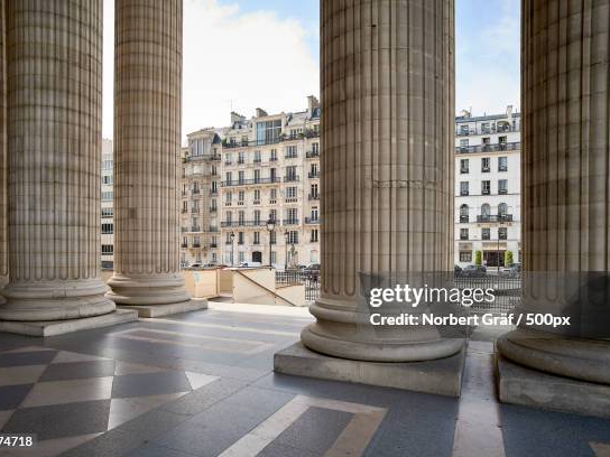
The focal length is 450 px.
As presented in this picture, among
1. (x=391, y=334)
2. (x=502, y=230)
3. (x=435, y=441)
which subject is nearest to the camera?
(x=435, y=441)

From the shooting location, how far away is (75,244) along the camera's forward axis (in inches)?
403

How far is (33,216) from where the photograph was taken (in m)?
9.86

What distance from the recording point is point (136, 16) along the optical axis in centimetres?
1260

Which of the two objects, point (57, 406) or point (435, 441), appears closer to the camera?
point (435, 441)

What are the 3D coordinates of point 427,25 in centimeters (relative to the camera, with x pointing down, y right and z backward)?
(-303, 183, -669)

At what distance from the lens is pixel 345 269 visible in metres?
6.73

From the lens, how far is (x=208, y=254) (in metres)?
70.1

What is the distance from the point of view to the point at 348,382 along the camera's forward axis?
20.6 feet

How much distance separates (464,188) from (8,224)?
58.5 m

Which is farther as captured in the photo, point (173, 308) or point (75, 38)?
point (173, 308)

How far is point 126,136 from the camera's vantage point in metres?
12.7

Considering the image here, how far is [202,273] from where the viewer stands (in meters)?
18.9

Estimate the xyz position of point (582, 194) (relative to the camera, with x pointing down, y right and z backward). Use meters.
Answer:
(-0.41, 3.33, -5.45)

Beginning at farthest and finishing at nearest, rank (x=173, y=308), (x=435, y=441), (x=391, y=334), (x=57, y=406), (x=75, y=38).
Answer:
(x=173, y=308)
(x=75, y=38)
(x=391, y=334)
(x=57, y=406)
(x=435, y=441)

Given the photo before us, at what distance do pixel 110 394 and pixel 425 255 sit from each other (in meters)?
4.70

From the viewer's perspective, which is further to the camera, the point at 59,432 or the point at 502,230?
the point at 502,230

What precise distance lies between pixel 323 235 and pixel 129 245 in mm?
7563

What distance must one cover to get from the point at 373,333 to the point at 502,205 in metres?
58.0

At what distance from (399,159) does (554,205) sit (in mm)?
2073

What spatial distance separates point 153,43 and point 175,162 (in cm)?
346

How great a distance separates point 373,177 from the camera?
654cm

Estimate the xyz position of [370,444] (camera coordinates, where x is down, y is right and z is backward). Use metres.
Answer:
(2.13, 0.64, -4.41)
